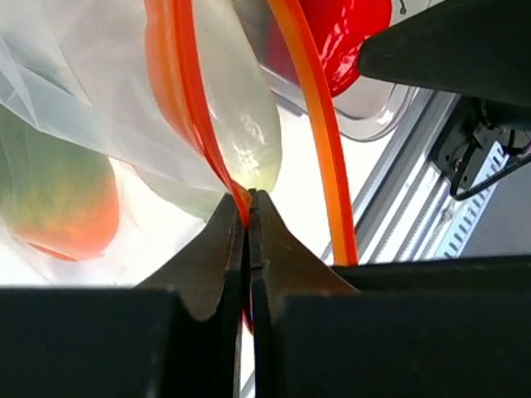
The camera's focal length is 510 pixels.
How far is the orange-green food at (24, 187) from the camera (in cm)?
29.7
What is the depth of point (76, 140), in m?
0.303
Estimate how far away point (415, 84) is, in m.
0.179
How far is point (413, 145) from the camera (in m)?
0.501
